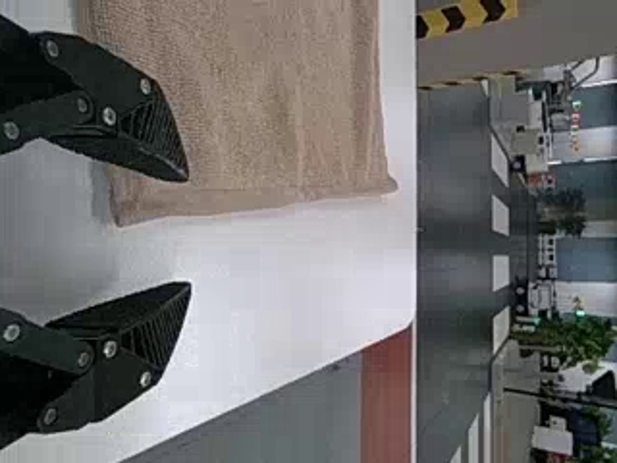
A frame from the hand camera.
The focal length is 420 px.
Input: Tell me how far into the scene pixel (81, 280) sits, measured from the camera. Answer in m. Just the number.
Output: 0.19
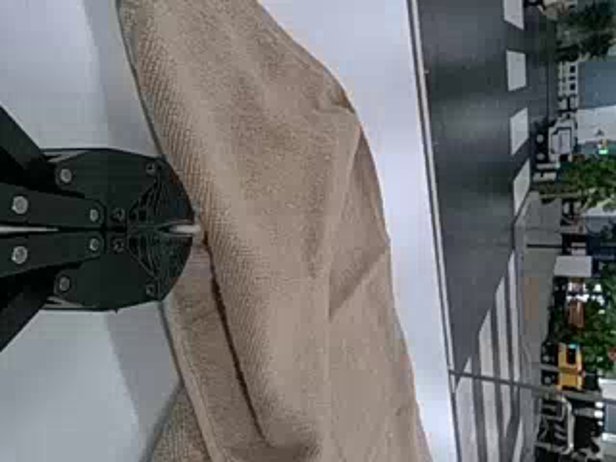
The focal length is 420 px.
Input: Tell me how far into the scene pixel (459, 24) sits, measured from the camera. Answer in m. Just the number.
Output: 3.66
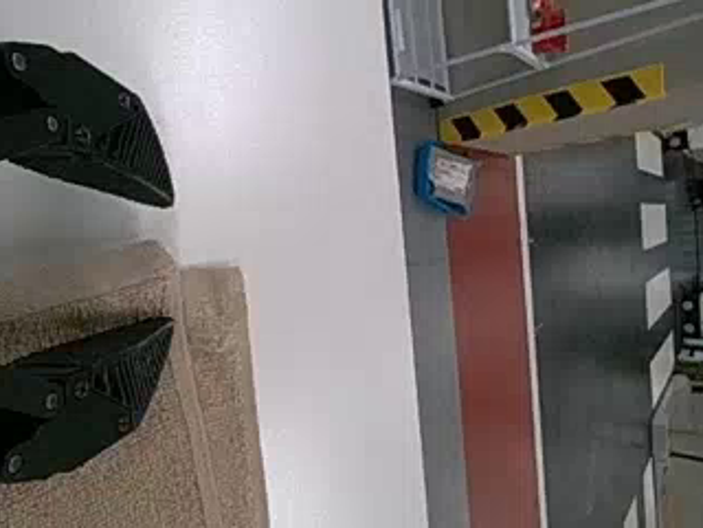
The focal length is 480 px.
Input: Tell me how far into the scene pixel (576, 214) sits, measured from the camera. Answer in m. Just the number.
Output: 3.60
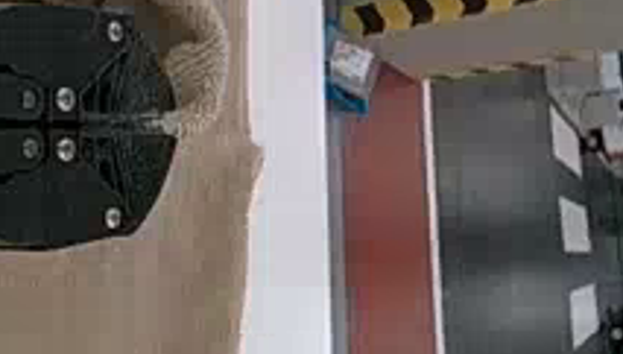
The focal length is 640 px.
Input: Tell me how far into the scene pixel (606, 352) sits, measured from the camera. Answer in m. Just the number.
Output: 8.17
